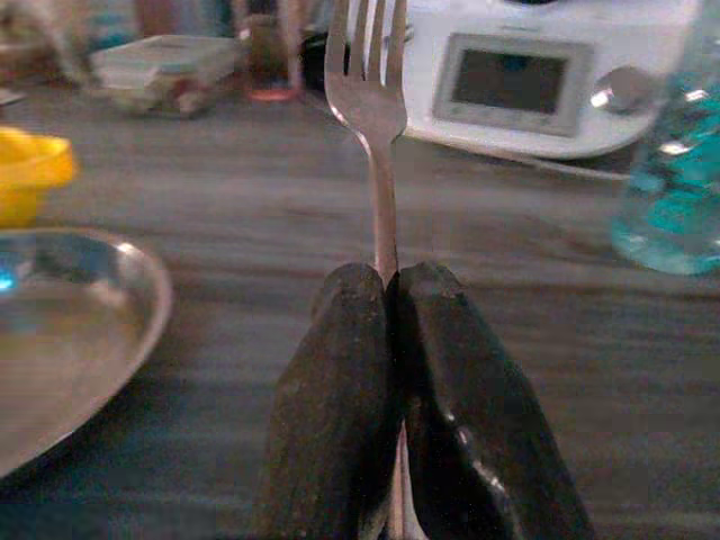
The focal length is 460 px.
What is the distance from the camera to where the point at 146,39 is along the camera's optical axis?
0.524 meters

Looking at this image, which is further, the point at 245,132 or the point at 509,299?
the point at 245,132

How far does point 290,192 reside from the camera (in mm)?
343

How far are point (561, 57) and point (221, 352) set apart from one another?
354mm

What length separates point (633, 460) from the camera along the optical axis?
0.539ft

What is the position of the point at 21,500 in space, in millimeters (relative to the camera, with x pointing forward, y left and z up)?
(148, 108, -77)

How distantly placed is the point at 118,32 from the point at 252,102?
180 mm

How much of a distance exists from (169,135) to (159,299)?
299 millimetres

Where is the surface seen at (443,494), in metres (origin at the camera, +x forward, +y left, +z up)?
(0.061, -0.012, -0.031)

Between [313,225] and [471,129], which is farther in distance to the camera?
[471,129]

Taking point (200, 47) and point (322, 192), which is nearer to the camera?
point (322, 192)

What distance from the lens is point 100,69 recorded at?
45.2 cm

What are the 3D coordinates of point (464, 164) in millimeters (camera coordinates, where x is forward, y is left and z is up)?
(396, -92, 84)

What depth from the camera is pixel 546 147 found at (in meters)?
0.368

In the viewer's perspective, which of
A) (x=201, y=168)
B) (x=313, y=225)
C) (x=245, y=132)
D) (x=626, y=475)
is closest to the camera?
(x=626, y=475)

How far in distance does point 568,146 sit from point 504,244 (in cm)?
13.4

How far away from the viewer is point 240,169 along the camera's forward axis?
1.236 feet

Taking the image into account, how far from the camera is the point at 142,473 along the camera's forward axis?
0.512 feet

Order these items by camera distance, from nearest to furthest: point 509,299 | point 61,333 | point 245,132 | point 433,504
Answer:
point 433,504 → point 61,333 → point 509,299 → point 245,132

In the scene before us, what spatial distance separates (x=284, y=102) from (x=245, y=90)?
0.054 m

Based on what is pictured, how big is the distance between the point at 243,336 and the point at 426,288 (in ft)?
0.484

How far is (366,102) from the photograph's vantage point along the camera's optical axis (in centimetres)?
13.4

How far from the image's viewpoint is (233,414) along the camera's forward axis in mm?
176
